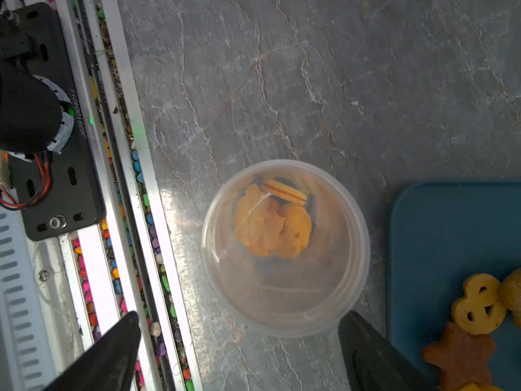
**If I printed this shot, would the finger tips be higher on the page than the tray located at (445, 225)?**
no

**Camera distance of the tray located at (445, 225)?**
0.204 meters

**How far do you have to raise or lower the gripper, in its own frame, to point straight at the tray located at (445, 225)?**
0.027 meters down

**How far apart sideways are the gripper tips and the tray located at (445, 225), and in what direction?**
0.179 meters right

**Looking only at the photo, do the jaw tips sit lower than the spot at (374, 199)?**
yes

